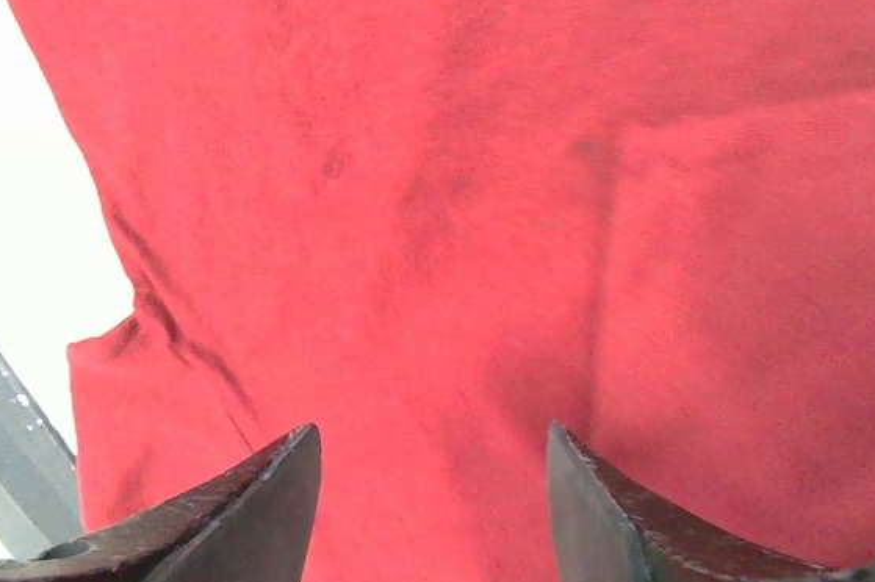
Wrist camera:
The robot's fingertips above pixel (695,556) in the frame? yes
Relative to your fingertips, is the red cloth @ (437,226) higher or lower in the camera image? higher
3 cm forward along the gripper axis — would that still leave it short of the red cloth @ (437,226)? yes
